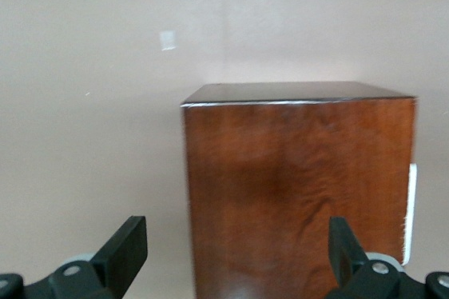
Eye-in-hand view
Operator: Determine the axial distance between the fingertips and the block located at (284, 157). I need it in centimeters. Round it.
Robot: 18cm.
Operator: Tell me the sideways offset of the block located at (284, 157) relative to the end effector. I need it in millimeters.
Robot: Right 39mm.
